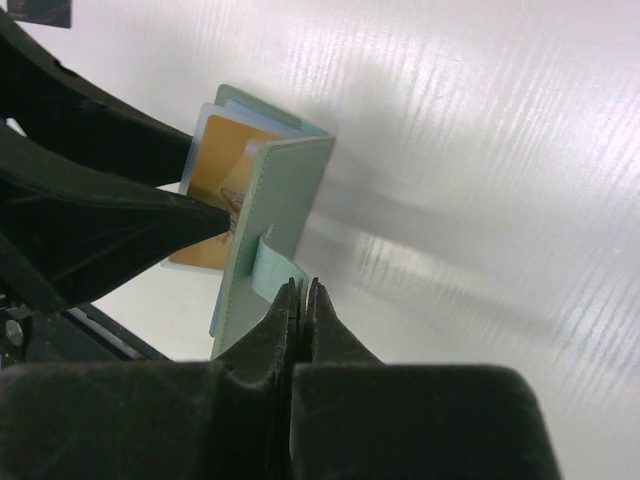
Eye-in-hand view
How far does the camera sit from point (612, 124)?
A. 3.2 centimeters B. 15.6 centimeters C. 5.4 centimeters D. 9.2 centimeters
B
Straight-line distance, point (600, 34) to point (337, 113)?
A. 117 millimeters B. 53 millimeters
A
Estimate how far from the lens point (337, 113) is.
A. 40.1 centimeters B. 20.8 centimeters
B
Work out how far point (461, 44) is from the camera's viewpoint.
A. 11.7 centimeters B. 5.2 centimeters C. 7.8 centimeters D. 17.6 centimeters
D
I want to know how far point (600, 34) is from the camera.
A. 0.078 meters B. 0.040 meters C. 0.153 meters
C
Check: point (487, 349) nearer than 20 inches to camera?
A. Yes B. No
A
